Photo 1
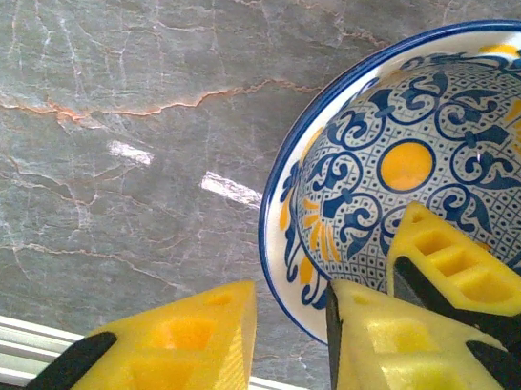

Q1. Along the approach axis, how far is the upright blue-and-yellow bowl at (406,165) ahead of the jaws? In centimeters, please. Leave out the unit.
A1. 7.2

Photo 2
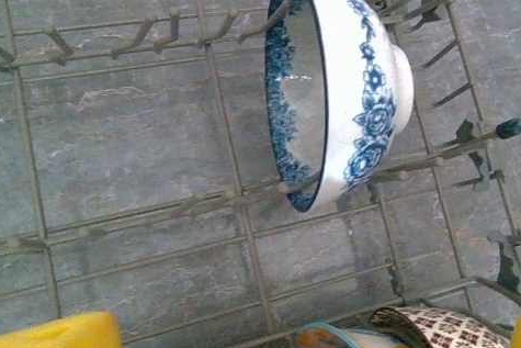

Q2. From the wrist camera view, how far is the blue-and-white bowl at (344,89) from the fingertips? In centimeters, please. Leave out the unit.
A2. 9.7

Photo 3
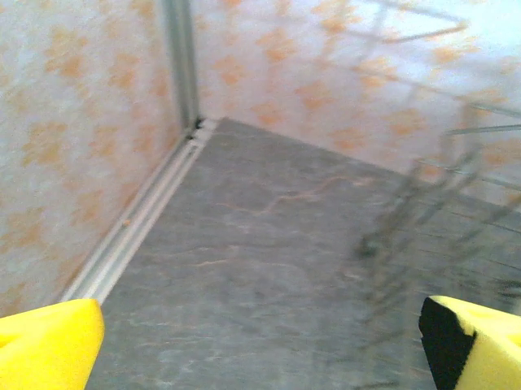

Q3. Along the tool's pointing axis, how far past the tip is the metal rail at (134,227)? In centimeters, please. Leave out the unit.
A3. 32.9

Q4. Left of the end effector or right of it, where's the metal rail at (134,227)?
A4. left

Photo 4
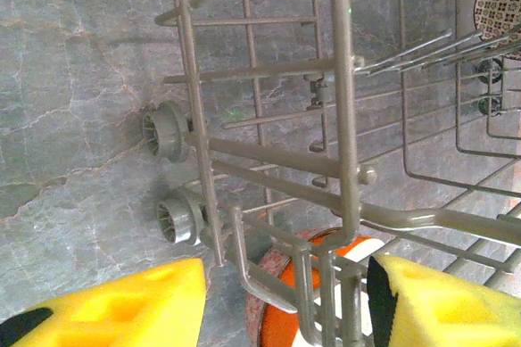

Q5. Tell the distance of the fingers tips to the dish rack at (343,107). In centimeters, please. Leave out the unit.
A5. 4.7

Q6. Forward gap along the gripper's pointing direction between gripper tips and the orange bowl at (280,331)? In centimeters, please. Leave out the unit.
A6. 6.3

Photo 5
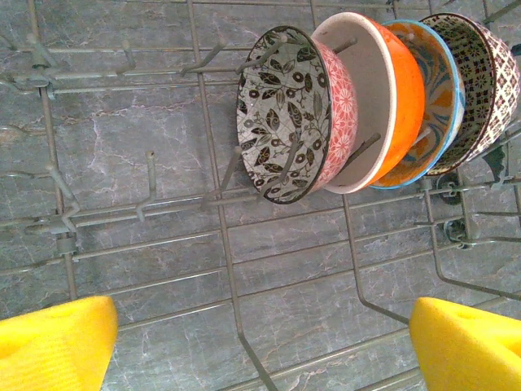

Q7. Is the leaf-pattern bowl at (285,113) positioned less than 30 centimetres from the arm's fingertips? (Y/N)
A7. Y

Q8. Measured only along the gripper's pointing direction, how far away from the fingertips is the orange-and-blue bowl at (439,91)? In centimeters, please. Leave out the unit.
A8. 15.1

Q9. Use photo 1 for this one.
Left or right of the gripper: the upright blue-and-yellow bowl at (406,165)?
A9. right

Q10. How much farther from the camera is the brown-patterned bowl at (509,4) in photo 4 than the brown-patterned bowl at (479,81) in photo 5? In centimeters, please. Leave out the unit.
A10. 12.6

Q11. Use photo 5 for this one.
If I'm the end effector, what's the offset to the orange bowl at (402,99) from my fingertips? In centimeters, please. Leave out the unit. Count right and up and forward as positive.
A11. [7.4, 4.3, 10.6]

